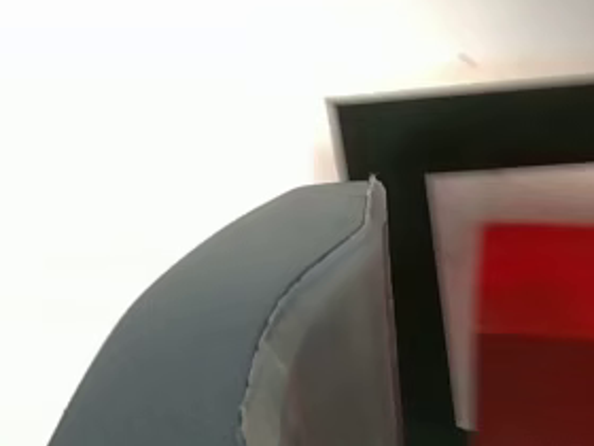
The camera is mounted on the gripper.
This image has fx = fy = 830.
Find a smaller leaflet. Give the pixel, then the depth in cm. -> Not in frame.
Guess how far the red cube is from the lens. (in cm) Roughly is fine. Leave out the unit. -> 14
how far away is the spot at 363,122 from the camera in this shot
(in cm) Roughly is fine. Leave out the unit. -> 17
What's the camera depth reading for the spot at 102,427 (cm)? Roughly is fine. Leave out the unit. -> 8
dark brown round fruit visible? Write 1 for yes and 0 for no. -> 0
